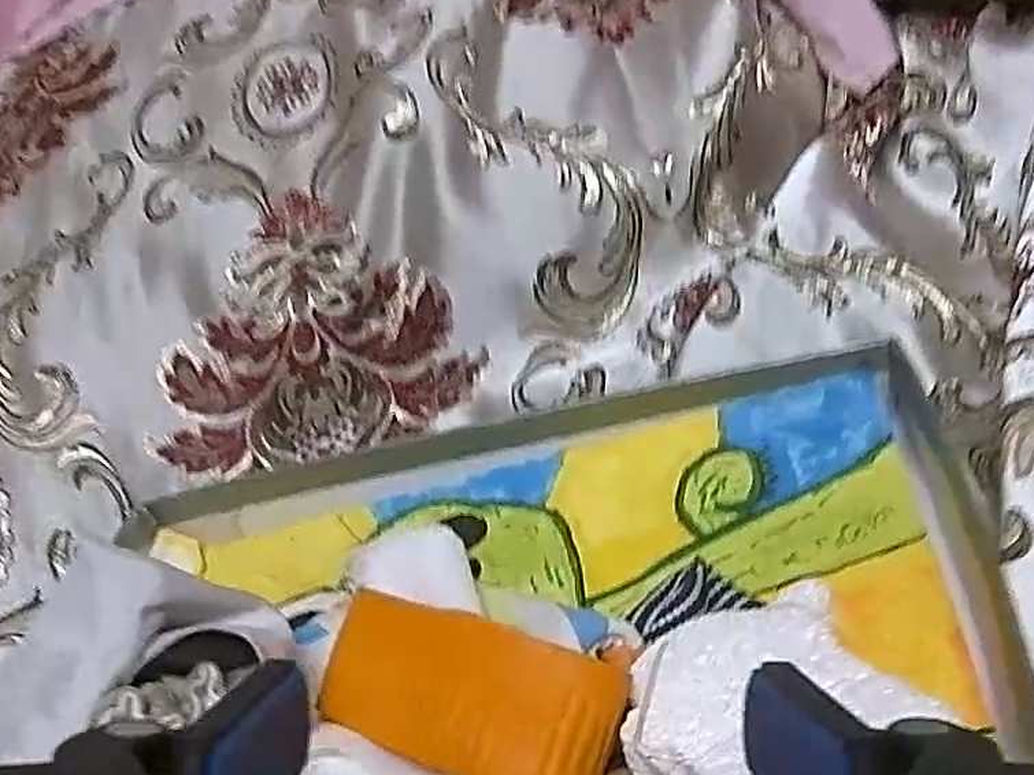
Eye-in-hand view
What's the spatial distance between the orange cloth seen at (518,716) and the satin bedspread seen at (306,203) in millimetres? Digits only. 336
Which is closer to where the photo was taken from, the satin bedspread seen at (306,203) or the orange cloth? orange cloth
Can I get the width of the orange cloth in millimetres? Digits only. 41
